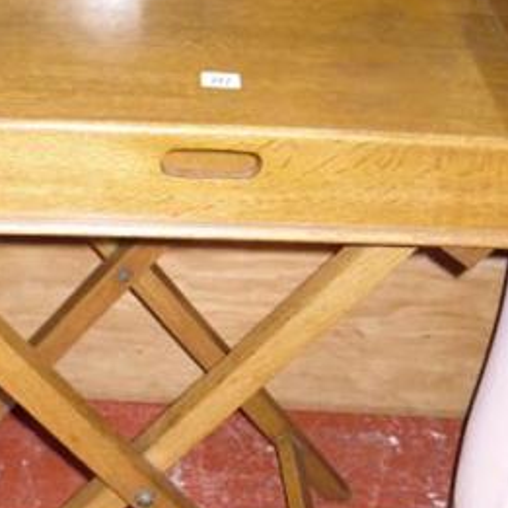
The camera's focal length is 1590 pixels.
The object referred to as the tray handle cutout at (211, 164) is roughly 0.10 m long.
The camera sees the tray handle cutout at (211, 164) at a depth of 1.53 m.
